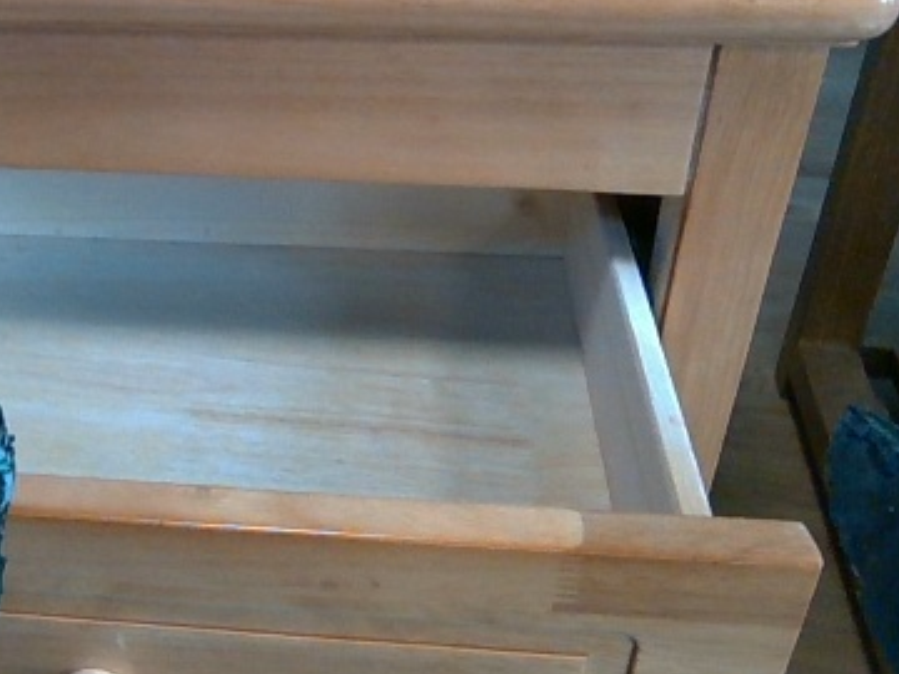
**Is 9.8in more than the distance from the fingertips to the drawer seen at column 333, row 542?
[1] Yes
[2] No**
[1] Yes

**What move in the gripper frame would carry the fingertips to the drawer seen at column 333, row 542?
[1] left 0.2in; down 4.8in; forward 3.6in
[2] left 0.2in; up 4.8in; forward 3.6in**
[1] left 0.2in; down 4.8in; forward 3.6in

